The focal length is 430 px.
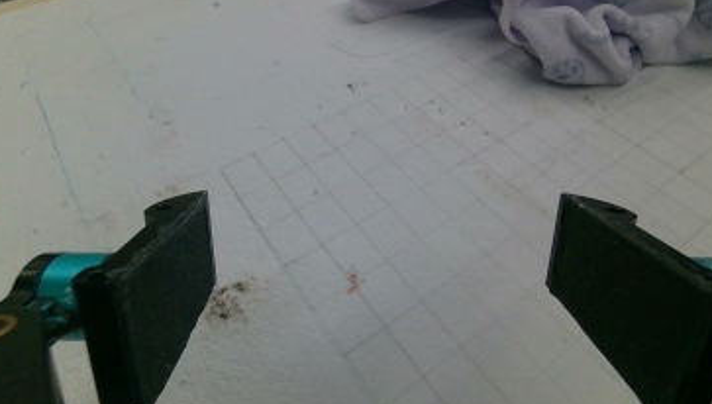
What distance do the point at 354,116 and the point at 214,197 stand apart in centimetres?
9.4

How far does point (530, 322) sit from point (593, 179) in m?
0.094

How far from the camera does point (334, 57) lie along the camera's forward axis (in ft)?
0.954

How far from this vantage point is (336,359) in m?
0.166

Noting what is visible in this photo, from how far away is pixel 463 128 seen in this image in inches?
9.78

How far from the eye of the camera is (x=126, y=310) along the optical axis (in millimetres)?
64

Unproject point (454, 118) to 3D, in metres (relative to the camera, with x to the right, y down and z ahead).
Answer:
(0.058, -0.049, 0.253)

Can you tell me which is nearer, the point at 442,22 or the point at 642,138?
the point at 642,138

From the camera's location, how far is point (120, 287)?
6.3 cm

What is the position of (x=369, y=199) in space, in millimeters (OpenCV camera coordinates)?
(7, -2, 215)

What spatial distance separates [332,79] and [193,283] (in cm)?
21.2

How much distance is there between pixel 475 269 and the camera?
19.1 centimetres

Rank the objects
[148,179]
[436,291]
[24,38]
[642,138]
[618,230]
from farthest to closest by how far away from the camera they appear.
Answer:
1. [24,38]
2. [642,138]
3. [148,179]
4. [436,291]
5. [618,230]

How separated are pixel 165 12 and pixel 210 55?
7.9 cm

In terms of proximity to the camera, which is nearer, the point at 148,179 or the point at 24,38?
the point at 148,179

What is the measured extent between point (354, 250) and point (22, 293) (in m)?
0.138

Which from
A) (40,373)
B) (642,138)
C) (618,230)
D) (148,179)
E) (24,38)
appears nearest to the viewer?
(40,373)

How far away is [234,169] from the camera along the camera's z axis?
0.741ft

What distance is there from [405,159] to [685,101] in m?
0.183

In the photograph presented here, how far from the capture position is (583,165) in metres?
0.231

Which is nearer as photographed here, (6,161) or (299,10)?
(6,161)

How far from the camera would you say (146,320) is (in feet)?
0.228

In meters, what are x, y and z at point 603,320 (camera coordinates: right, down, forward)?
(0.049, 0.023, 0.086)
